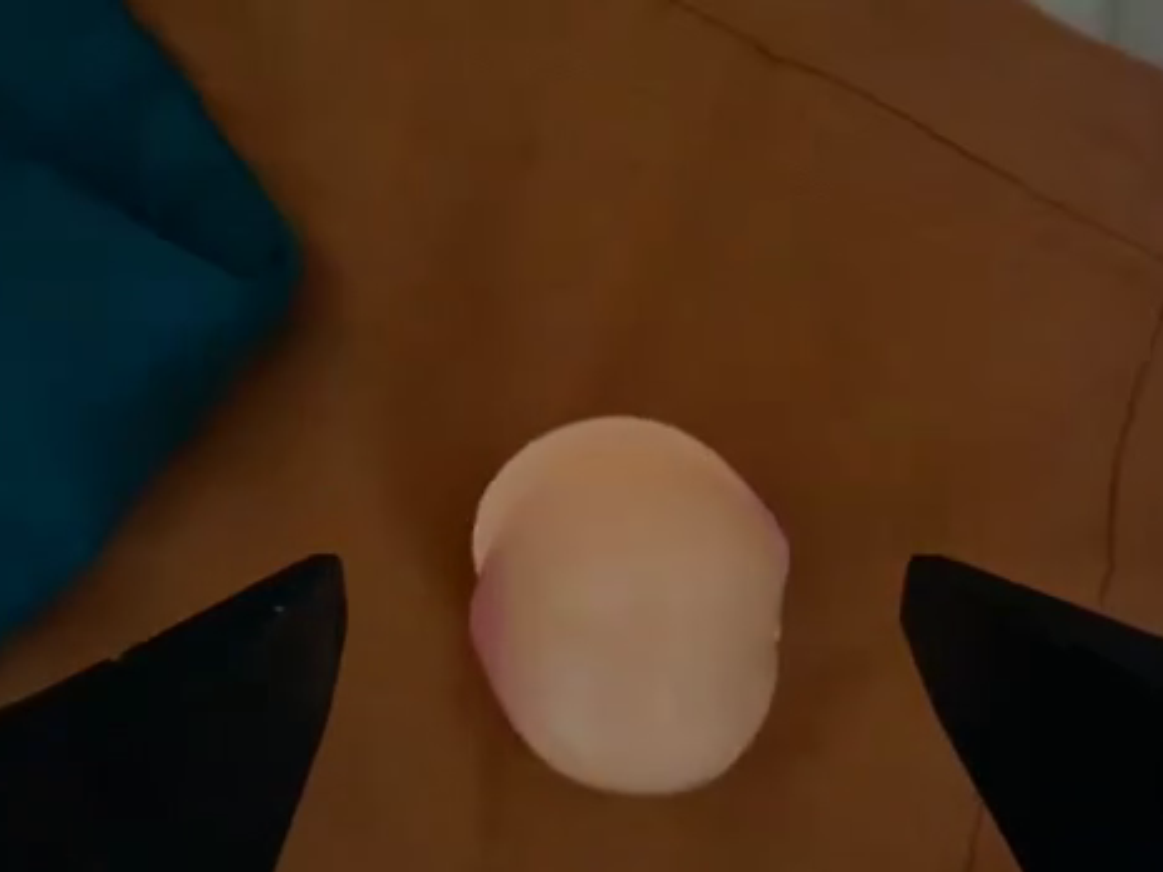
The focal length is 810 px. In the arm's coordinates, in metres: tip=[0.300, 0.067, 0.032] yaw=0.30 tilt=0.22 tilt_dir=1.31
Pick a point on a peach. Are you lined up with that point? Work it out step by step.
Peach: at (627, 600)
Going straight down, the gripper lands at: (619, 584)
Gap right in the picture ~ 0.000 m
Gap up in the picture ~ -0.002 m
Picture right, in the arm's axes = (cos(yaw), sin(yaw)) = (cos(0.30), sin(0.30)) = (0.955, 0.296)
Picture up, in the arm's axes = (-sin(yaw), cos(yaw)) = (-0.296, 0.955)
Move = gap right * picture right + gap up * picture up = 0.000 * (0.955, 0.296) + (-0.002) * (-0.296, 0.955) = (0.001, -0.002) m
Target = tip + move = (0.300, 0.067) + (0.001, -0.002) = (0.301, 0.065) m
Length of the move = sqrt(0.001**2 + (-0.002)**2) = 0.002 m
Lined up (within 0.02 m)? 0.002 < 0.02, so yes
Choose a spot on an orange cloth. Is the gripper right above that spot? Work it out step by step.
Orange cloth: at (951, 327)
Going straight down, the gripper lands at: (619, 584)
Gap right in the picture ~ 0.070 m
Gap up in the picture ~ 0.037 m
Picture right, in the arm's axes = (cos(yaw), sin(yaw)) = (cos(0.30), sin(0.30)) = (0.955, 0.296)
Picture up, in the arm's axes = (-sin(yaw), cos(yaw)) = (-0.296, 0.955)
Move = gap right * picture right + gap up * picture up = 0.070 * (0.955, 0.296) + 0.037 * (-0.296, 0.955) = (0.056, 0.056) m
Target = tip + move = (0.300, 0.067) + (0.056, 0.056) = (0.356, 0.123) m
Length of the move = sqrt(0.056**2 + 0.056**2) = 0.079 m
Lined up (within 0.02 m)? 0.079 >= 0.02, so no
